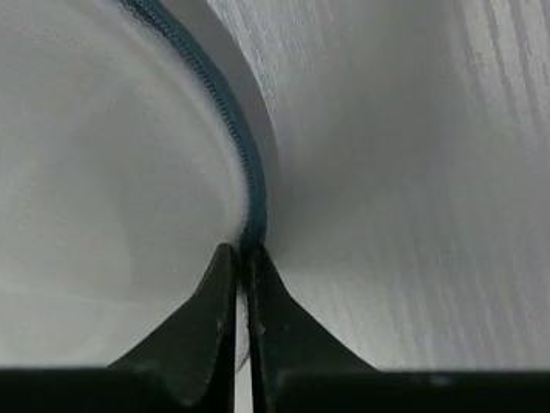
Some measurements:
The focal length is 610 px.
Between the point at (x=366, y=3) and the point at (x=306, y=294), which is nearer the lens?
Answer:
point at (x=366, y=3)
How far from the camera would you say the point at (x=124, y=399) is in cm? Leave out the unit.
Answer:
3
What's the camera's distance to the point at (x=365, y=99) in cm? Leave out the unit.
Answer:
13
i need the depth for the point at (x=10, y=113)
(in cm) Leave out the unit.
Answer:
14
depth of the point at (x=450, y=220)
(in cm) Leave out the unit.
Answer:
15
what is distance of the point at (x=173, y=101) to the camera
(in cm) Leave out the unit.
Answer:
13
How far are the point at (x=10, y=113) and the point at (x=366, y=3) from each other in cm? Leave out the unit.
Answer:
9
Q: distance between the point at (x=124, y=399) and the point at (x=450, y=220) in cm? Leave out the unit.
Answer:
12
